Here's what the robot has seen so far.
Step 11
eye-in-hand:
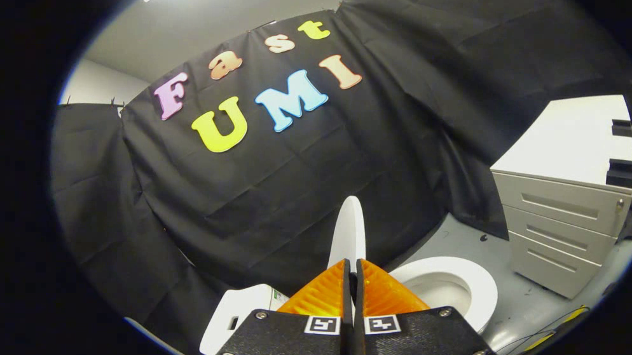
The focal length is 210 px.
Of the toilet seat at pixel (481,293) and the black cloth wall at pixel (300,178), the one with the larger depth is the black cloth wall.
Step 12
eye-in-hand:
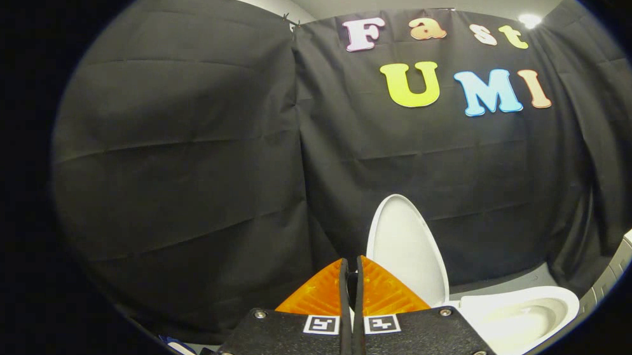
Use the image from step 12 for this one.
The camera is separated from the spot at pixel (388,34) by 97 cm.
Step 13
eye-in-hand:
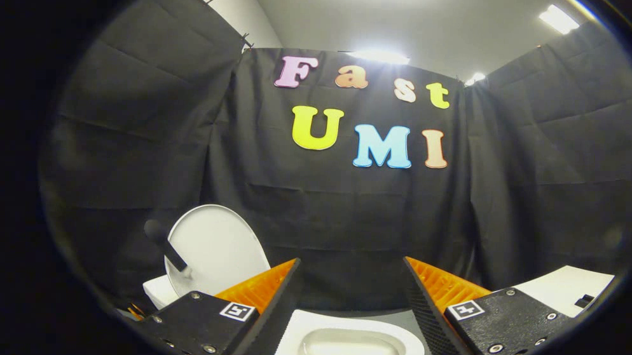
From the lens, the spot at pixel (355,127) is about 127 cm away.
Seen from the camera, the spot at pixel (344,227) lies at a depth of 114 cm.
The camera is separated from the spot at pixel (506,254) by 68 cm.
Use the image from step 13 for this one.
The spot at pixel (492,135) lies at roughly 97 cm from the camera.
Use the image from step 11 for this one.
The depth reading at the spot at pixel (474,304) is 23 cm.
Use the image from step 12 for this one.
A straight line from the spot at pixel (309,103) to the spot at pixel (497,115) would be 104 cm long.
